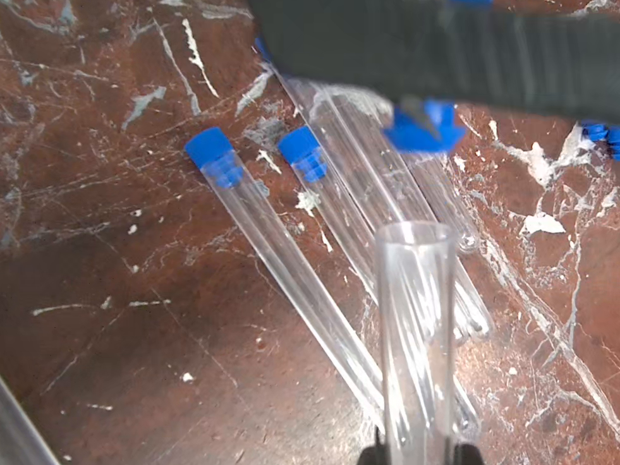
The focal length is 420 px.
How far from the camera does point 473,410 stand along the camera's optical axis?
8.07 inches

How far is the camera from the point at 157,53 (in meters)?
0.195

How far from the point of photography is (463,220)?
8.23 inches

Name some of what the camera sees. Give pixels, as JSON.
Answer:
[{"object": "thin clear test tube", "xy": [414, 323]}]

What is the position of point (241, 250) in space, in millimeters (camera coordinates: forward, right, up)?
(195, -26, -7)

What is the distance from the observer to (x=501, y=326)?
0.210 meters

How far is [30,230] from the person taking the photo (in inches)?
7.30

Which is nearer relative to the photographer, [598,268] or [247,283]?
[247,283]

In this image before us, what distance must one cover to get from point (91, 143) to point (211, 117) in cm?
4.3

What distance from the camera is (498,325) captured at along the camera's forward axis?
20.9 cm

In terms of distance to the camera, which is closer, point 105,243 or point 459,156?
point 105,243

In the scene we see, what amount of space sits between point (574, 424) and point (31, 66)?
29.5 centimetres

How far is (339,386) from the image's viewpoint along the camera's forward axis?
0.197m

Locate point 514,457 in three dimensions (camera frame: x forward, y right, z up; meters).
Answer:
(0.207, 0.108, -0.112)

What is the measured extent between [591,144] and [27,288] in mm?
277

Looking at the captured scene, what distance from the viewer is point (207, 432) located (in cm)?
18.9

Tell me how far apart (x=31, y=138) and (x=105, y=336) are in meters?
0.073
